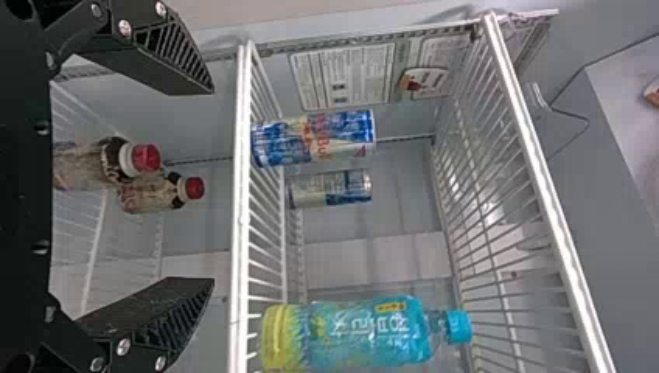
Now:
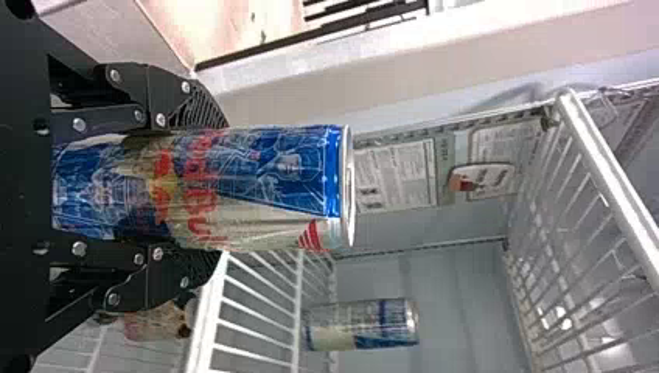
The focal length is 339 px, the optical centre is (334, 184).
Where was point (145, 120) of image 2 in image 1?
moved
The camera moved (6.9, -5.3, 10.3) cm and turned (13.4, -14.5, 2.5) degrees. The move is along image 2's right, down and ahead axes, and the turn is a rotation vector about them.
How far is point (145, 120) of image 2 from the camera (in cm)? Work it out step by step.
Match in image 1: it moved, so can't triangulate
Depth: about 13.4 cm
